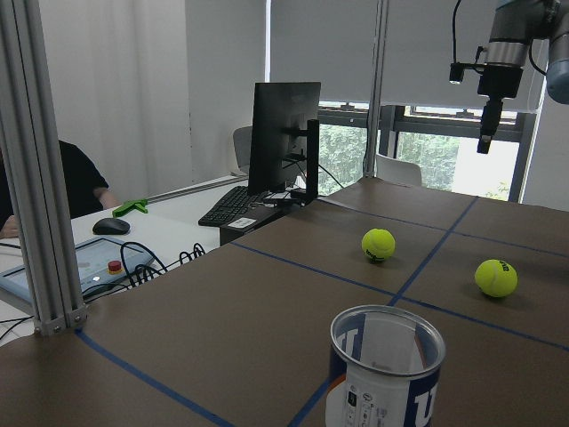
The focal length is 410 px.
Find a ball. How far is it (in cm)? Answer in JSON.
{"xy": [494, 276], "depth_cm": 72.1}
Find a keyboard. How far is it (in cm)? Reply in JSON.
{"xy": [236, 202], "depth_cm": 152.6}
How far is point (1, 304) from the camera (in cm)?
84.5
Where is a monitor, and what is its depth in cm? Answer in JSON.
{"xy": [285, 107], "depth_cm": 127.2}
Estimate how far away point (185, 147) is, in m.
2.511
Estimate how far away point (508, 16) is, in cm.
76.9
